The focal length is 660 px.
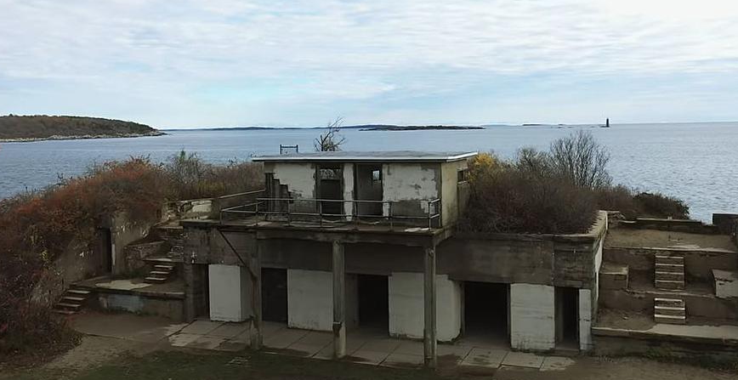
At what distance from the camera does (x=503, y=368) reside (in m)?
17.1

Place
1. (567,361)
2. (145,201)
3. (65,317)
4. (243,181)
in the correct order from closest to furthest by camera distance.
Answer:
(567,361) → (65,317) → (145,201) → (243,181)

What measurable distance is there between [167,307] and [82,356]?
3.84 m

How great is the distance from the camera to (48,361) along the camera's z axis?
18367mm

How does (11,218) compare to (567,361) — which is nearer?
(567,361)

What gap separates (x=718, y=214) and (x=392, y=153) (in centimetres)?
1465

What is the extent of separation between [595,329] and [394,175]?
6.77m

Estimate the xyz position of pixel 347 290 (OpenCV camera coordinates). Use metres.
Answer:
(-0.67, 3.12, 20.56)

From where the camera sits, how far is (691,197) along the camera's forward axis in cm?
6441

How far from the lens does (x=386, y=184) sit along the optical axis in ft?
61.7

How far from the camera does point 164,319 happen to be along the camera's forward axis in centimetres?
2218

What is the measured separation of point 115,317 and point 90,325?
97 centimetres

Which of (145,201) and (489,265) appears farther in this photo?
(145,201)

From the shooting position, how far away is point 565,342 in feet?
61.3

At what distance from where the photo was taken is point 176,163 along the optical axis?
39.4 m

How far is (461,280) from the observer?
19.0 meters

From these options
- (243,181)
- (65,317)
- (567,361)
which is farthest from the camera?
(243,181)

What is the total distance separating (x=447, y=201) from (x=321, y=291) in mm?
5024

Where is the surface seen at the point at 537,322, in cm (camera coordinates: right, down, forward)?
(465, 365, 1819)

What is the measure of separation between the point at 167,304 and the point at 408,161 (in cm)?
995

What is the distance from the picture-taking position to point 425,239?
16940 millimetres

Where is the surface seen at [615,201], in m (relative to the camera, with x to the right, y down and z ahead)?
(12.56, 0.61, 33.64)
